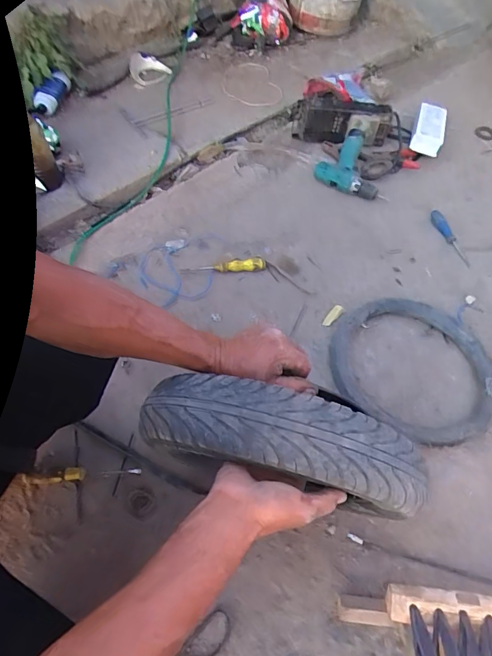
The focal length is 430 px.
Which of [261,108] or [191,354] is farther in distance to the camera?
[261,108]

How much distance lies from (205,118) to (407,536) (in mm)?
1344

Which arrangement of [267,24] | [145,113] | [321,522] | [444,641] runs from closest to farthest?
[444,641] < [321,522] < [145,113] < [267,24]

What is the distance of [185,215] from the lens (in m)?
1.150

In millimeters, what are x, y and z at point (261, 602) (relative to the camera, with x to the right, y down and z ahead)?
(24, 430, 685)

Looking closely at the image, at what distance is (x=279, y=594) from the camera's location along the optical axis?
2.267ft

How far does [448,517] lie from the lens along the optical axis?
76.0 cm

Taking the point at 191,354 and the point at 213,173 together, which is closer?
the point at 191,354

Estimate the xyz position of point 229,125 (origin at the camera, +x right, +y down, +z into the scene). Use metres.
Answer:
(-0.054, -0.674, 1.437)

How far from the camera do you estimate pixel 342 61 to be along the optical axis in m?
2.087

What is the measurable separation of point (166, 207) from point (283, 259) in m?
0.367

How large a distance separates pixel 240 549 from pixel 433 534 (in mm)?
496

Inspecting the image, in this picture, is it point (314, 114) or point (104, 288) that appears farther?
point (314, 114)

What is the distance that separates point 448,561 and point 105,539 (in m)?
0.562

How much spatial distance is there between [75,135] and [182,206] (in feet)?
1.624

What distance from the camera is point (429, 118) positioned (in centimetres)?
134.9

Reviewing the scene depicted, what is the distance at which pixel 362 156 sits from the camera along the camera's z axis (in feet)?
4.296

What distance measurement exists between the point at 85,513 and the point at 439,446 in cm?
65.5

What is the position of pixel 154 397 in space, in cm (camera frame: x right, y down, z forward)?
(-11.4, 8.7, 53.7)

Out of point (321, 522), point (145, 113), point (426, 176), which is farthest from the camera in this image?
point (145, 113)

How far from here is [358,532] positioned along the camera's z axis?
75.1cm

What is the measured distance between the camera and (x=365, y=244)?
1103 mm

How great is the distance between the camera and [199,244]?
1095 mm
